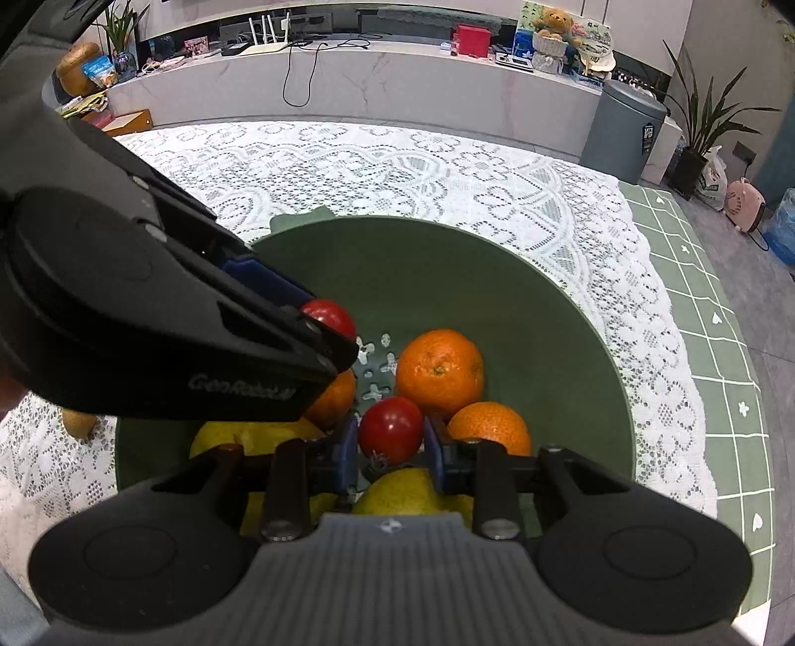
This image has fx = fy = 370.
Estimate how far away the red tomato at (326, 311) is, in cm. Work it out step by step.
Actual span ≈ 2.5 cm
Edges: (308, 301), (355, 328)
Span in the image = sqrt((355 - 308)^2 + (328 - 301)^2) = 54 px
Distance from the camera = focal length * actual span / span in the image = 370 * 2.5 / 54 = 17.1 cm
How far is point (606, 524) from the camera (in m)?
0.05
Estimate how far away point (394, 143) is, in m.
0.39
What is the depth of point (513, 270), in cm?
16.6
